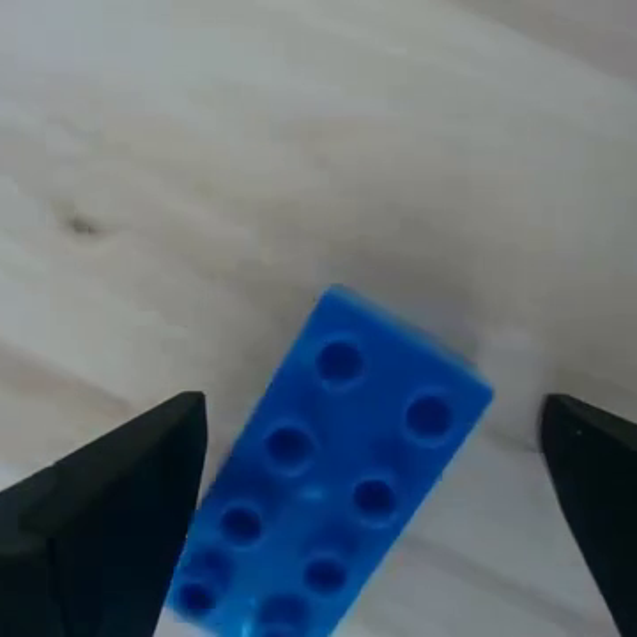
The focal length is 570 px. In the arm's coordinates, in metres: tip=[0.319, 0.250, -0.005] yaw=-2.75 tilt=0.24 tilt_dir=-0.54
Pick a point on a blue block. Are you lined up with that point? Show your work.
Blue block: at (330, 469)
Going straight down, the gripper lands at: (383, 411)
Offset right in the image ≈ -0.007 m
Offset up in the image ≈ -0.005 m
Image right, in the arm's axes = (cos(yaw), sin(yaw)) = (cos(-2.75), sin(-2.75)) = (-0.924, -0.382)
Image up, in the arm's axes = (-sin(yaw), cos(yaw)) = (0.382, -0.924)
Move = offset right × image right + offset up × image up = -0.007 × (-0.924, -0.382) + (-0.005) × (0.382, -0.924) = (0.005, 0.007) m
Target = tip + move = (0.319, 0.250) + (0.005, 0.007) = (0.324, 0.257) m
Length of the move = √(0.005² + 0.007²) = 0.009 m
Lined up (within 0.02 m)? 0.009 < 0.02, so yes
